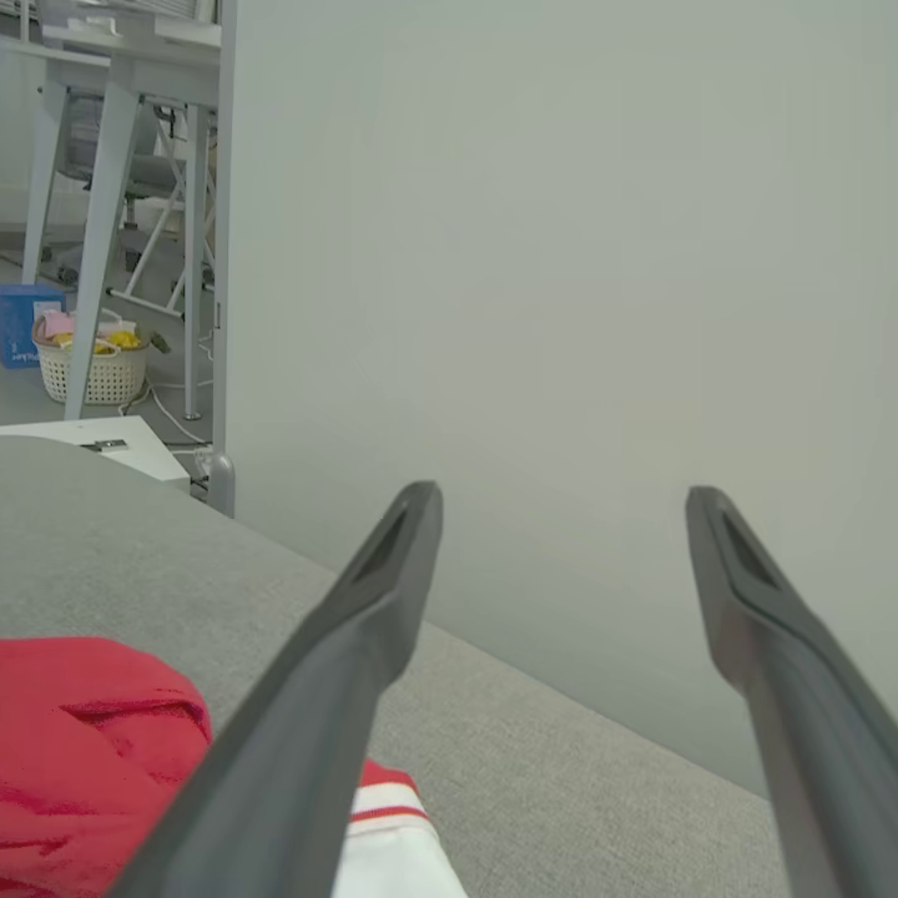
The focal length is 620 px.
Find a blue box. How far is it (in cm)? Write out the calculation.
Pixel: (19, 301)
Edge pixels: (28, 284), (28, 366)
Size in the image = 366 − 284 = 82 px
Actual size ≈ 20.8 cm
Depth = focal length × actual size ÷ size in the image = 620 × 20.8 ÷ 82 = 157.3 cm
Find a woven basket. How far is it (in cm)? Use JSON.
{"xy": [119, 366], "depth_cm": 142.6}
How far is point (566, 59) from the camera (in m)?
0.508
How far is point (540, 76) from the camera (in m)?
0.522
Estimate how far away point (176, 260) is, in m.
2.589
